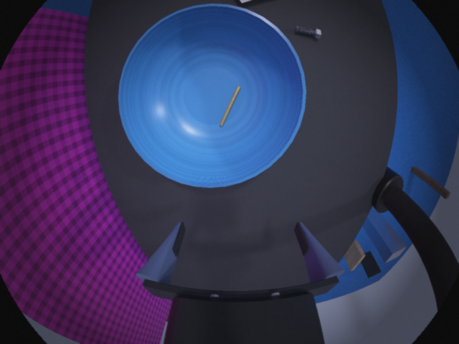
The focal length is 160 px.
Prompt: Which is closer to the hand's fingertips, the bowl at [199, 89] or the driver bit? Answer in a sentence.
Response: The driver bit sits closer.

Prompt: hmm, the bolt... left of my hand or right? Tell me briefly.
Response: Right, no doubt.

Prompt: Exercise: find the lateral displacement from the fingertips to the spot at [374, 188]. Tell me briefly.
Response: 10.5 inches right, approximately.

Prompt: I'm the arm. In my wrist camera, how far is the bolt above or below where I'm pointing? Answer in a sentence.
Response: Shift 7.9 inches up to line up.

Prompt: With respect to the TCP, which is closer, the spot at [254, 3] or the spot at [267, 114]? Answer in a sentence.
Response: I'd say the spot at [267, 114].

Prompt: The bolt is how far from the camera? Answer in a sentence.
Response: I'd estimate 4.5 inches.

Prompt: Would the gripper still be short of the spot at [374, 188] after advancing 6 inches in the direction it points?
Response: No

